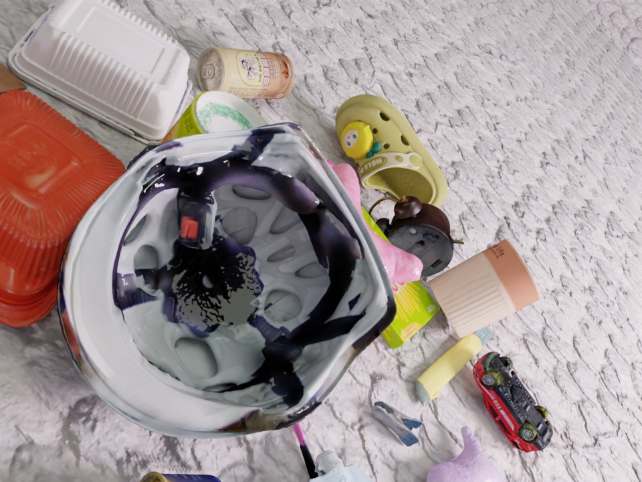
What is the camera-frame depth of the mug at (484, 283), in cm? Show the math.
Edges: (442, 310), (526, 266)
Physical size across the view ≈ 11.5 cm
Apparent size = √((526 − 442)² + (310 − 266)²) = 95 px
Focal length ≈ 610 px
Depth = focal length × physical size / apparent size = 610 × 11.5 / 95 = 73.8 cm
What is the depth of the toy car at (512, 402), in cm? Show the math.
Edges: (479, 358), (544, 448)
Physical size across the view ≈ 12.9 cm
Apparent size = √((544 − 479)² + (448 − 358)²) = 111 px
Depth = focal length × physical size / apparent size = 610 × 12.9 / 111 = 70.9 cm
